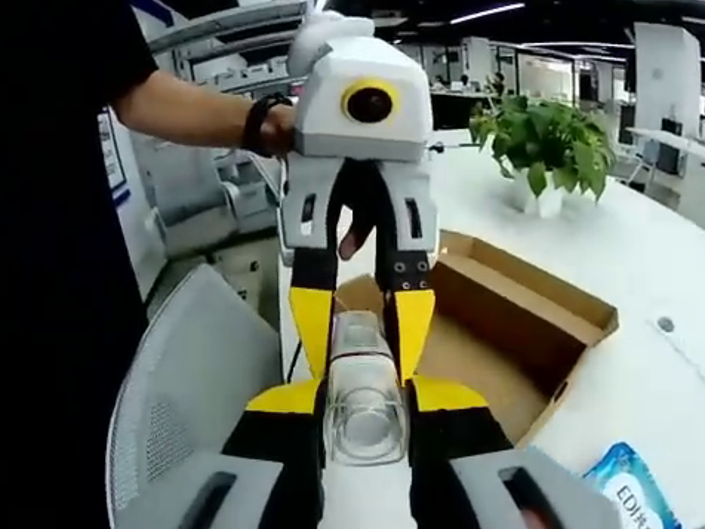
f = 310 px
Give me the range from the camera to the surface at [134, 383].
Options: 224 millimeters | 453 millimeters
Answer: 224 millimeters
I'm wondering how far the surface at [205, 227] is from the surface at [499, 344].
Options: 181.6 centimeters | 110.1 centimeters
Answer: 181.6 centimeters
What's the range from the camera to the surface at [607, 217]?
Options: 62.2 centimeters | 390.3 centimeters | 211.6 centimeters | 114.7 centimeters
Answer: 62.2 centimeters
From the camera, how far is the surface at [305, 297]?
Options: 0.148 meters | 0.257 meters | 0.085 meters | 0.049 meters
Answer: 0.148 meters
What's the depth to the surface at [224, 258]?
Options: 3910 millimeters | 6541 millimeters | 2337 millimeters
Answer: 2337 millimeters
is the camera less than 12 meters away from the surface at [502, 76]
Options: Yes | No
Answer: Yes
